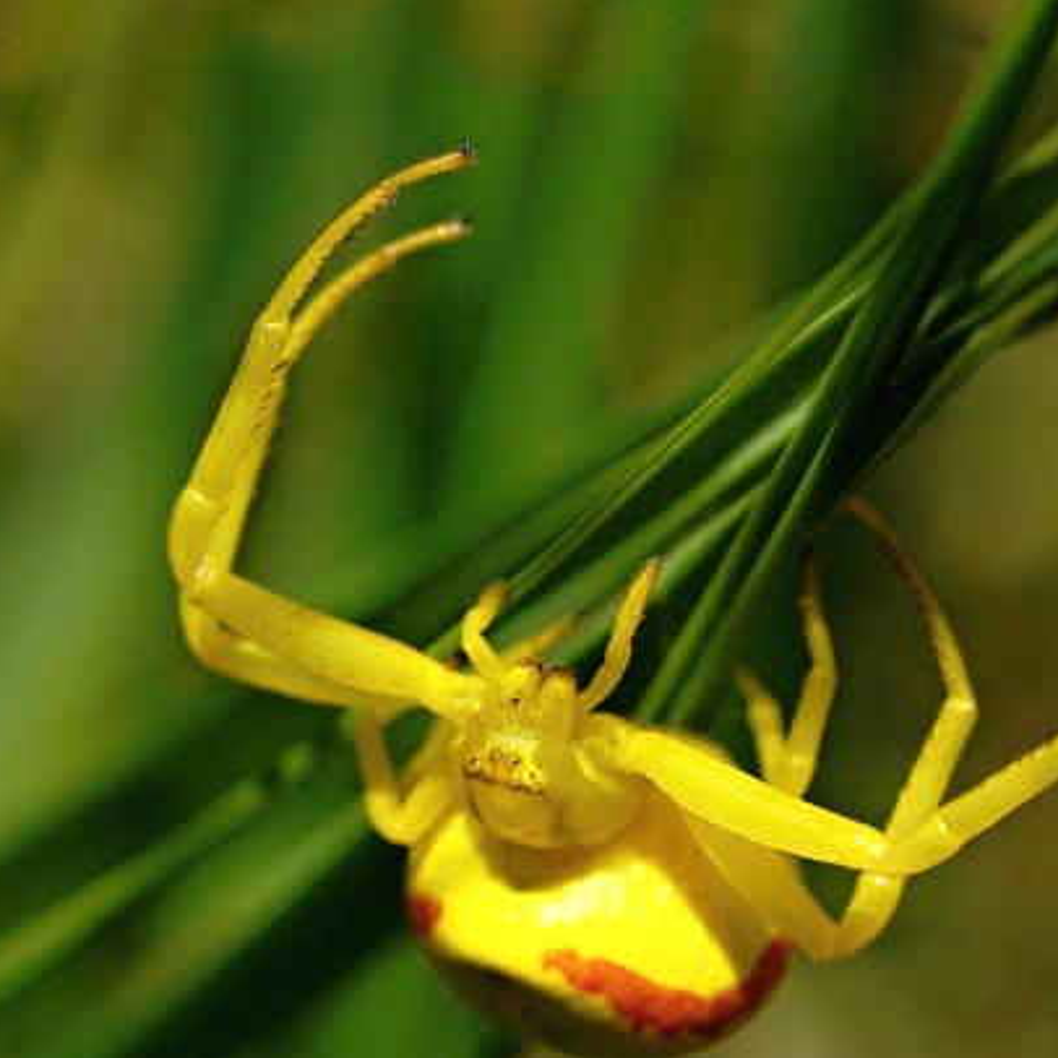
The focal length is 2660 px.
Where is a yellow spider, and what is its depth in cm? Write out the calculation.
Position in the image: (585, 790)
Endpoints: (170, 525), (882, 923)
Apparent size = √((882 - 170)² + (923 - 525)²) = 816 px
Actual size ≈ 1.3 cm
Depth = focal length · actual size / apparent size = 2660 · 1.3 / 816 = 4.2 cm
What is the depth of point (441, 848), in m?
0.04
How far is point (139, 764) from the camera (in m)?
0.04
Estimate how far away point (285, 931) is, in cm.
4.2
